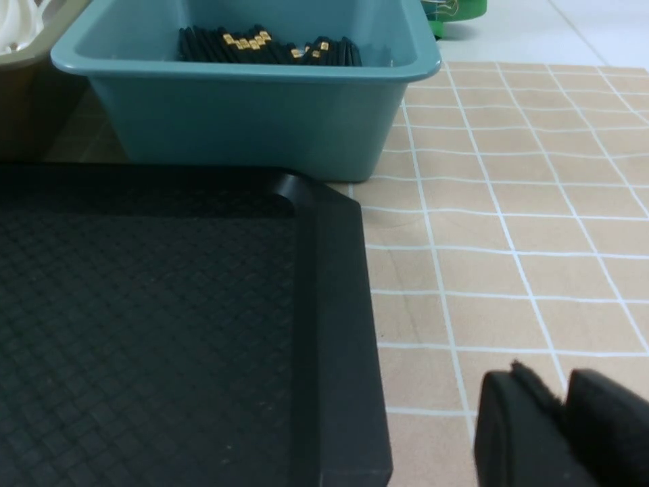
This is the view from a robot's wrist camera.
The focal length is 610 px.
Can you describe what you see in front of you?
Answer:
I see a black tray with a textured base next to a blue-green tub holding thin black items with gold-coloured marks, on a tan surface with a white grid, with dark gripper tips at the lower right.
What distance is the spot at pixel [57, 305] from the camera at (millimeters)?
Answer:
315 millimeters.
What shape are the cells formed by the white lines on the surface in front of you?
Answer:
The white lines form four-sided, box-like cells.
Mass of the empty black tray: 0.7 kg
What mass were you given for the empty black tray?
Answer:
0.7 kg
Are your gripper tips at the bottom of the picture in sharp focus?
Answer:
No, the gripper tips look blurry.
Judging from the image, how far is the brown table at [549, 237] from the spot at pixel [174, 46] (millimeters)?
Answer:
398 millimeters.
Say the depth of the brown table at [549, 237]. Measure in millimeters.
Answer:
377 millimeters.
